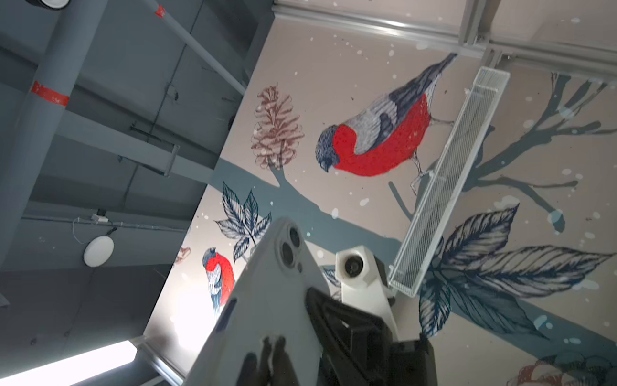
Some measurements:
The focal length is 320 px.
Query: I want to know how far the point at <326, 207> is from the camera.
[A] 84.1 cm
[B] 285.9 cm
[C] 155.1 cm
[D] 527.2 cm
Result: [A] 84.1 cm
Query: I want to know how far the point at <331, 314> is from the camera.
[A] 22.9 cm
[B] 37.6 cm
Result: [A] 22.9 cm
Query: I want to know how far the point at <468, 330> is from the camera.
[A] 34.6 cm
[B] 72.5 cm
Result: [B] 72.5 cm
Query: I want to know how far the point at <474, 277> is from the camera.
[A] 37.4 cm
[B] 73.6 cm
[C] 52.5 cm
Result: [B] 73.6 cm
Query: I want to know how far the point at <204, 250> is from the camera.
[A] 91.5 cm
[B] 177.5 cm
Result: [A] 91.5 cm
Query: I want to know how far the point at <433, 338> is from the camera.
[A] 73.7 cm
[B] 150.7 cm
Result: [A] 73.7 cm
